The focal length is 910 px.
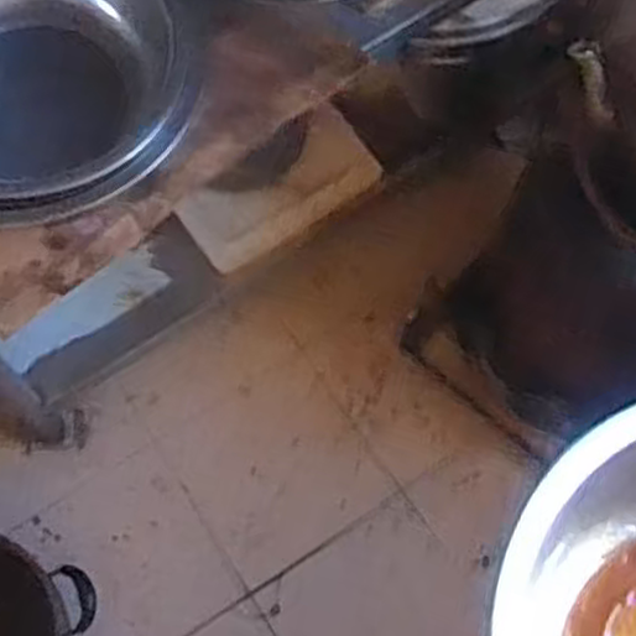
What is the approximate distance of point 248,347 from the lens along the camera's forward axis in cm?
161.3

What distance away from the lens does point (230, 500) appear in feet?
5.109

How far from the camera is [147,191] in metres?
1.022

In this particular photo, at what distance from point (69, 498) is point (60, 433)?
0.112 meters

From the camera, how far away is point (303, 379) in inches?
63.76

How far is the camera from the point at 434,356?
5.321ft

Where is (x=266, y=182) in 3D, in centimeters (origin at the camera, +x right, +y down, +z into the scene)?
(-8.4, -22.0, 148.7)

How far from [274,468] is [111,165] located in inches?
29.71

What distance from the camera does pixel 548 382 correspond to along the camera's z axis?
153.4cm

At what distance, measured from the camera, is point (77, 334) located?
1407 mm

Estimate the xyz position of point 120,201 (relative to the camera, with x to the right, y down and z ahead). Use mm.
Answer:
(-221, -131, 1015)

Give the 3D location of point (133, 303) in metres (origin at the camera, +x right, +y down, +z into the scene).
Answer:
(-0.298, -0.023, 1.460)

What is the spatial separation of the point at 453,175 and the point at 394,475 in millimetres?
539

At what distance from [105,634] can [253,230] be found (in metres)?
0.687

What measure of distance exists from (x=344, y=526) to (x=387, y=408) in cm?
21.6

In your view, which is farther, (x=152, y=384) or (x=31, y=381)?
(x=152, y=384)

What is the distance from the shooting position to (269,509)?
155.9cm

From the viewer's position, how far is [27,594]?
4.546 feet

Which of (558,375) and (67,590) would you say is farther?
(558,375)

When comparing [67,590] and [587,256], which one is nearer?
[67,590]

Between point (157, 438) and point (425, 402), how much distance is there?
18.49 inches
